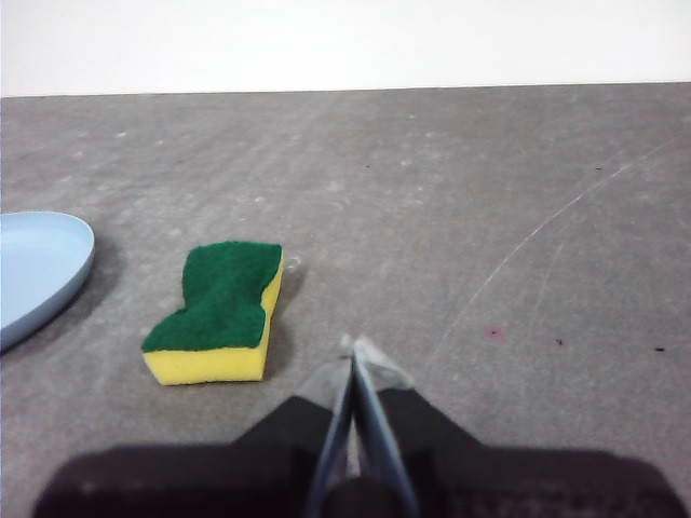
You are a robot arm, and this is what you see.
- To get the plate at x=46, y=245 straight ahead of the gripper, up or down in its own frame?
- down
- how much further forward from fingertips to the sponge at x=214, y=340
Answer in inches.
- 4.7 in
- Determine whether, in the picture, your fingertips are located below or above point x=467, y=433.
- above
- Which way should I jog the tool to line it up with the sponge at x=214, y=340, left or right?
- left
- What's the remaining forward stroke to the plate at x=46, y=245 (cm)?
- 28.4 cm
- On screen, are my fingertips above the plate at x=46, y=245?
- no
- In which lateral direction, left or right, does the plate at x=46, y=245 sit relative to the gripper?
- left
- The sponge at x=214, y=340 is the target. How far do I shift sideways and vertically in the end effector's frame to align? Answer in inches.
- left: 3.0 in, down: 2.7 in
